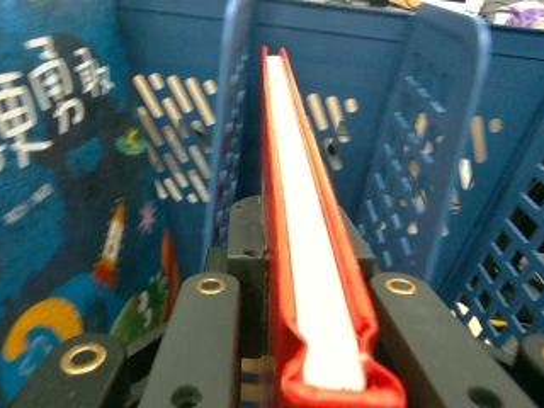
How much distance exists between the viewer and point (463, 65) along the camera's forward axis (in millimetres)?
130

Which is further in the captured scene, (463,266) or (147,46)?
(463,266)

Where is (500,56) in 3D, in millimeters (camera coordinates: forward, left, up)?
(194, -116, 75)

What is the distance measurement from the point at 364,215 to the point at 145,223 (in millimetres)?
131

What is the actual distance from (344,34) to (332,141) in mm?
60

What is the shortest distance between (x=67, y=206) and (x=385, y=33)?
0.172 metres

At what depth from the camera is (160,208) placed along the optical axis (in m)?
0.233

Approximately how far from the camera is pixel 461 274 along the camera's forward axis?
264mm

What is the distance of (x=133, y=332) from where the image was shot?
0.664 ft

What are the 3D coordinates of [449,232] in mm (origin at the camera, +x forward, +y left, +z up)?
(256, -120, -19)

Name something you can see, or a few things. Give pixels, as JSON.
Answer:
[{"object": "red book", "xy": [308, 255]}]

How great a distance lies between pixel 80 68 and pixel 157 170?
0.329ft

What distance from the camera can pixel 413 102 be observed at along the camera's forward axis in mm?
171

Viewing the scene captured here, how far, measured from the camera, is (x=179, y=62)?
20.4cm

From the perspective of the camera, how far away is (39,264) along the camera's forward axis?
0.425 feet

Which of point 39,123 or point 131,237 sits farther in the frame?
point 131,237

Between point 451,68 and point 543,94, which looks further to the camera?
point 543,94

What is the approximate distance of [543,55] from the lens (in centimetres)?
19.3
